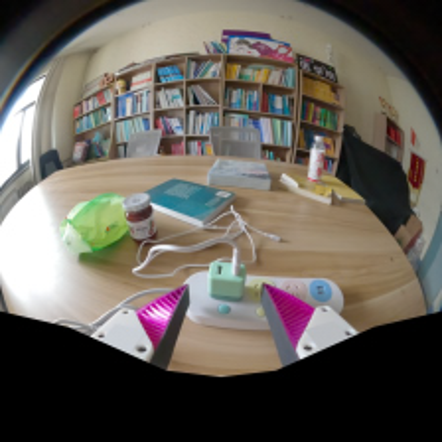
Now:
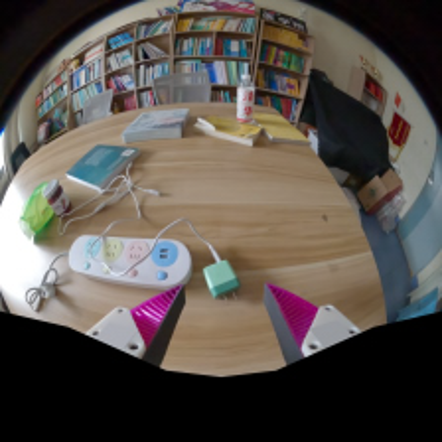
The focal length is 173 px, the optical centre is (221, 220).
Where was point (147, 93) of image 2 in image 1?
[194, 143]
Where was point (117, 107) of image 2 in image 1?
[163, 151]
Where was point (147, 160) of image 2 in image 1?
[246, 206]
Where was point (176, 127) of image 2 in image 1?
[267, 179]
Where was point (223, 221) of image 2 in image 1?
[340, 265]
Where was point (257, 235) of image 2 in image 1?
[363, 275]
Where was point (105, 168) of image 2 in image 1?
[201, 204]
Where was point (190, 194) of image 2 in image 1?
[305, 242]
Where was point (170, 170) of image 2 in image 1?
[276, 219]
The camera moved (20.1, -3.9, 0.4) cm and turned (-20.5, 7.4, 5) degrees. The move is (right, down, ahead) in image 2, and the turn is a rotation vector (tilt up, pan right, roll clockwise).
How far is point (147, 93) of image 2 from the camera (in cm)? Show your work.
In image 1: (194, 143)
Lens distortion: too large to triangulate
Depth by eye ≈ 133.6 cm
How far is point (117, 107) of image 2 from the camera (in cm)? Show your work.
In image 1: (163, 151)
Lens distortion: too large to triangulate
Depth by eye ≈ 136.5 cm
